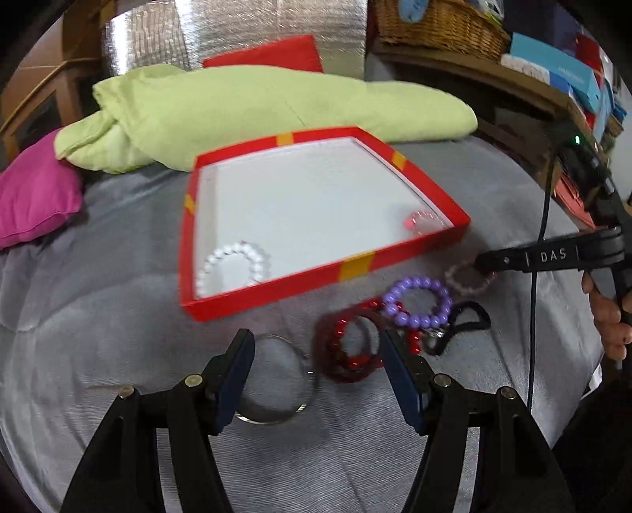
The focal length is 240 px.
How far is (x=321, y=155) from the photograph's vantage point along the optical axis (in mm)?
332

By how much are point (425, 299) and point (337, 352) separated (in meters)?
0.08

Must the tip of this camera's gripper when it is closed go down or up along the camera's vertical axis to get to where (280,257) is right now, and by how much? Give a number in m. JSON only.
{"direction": "up", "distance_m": 0.046}

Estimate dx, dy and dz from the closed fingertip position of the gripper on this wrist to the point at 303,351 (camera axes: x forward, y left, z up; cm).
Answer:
(3.1, 0.8, -2.1)

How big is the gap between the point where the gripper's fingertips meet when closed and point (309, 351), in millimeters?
37

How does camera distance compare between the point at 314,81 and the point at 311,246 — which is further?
the point at 314,81

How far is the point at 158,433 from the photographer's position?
0.12 metres

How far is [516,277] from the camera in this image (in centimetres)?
19.0

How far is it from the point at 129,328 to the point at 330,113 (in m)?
0.41

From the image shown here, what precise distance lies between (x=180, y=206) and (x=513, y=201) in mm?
506

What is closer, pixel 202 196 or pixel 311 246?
pixel 311 246

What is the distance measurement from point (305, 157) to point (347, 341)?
0.901 ft

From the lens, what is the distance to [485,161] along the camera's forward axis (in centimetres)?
38.0

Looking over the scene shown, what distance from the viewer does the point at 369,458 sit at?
0.11m

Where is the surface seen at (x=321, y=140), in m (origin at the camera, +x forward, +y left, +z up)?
(0.356, -0.009, 0.213)

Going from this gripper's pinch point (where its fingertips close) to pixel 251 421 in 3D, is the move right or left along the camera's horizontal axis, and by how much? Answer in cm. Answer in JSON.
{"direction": "left", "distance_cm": 4.1}

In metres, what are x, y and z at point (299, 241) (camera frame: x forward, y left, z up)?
(0.221, 0.015, 0.027)

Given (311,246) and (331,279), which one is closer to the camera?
(331,279)

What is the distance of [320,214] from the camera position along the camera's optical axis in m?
0.24

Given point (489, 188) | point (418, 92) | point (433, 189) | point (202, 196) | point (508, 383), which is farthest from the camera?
point (418, 92)

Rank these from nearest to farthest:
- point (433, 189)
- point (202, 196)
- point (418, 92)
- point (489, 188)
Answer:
point (433, 189) < point (202, 196) < point (489, 188) < point (418, 92)

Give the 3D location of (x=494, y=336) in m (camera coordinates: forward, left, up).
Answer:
(0.156, -0.148, -0.054)

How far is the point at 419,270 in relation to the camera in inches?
7.87

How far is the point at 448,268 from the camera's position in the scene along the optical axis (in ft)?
0.66

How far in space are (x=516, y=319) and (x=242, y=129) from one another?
0.42 m

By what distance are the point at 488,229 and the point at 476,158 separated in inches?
10.43

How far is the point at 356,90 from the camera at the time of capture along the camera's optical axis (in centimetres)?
34.0
